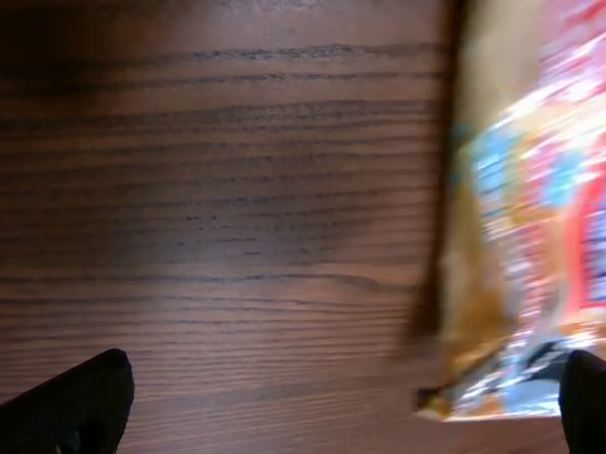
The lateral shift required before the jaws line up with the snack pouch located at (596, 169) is 8.9 cm right.
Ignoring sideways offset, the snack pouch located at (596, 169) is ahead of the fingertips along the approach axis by 6.4 cm.
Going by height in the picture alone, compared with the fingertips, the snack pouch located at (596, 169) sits higher.
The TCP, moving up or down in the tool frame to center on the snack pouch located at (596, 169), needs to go 2.9 cm up.
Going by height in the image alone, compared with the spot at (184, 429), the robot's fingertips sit higher.
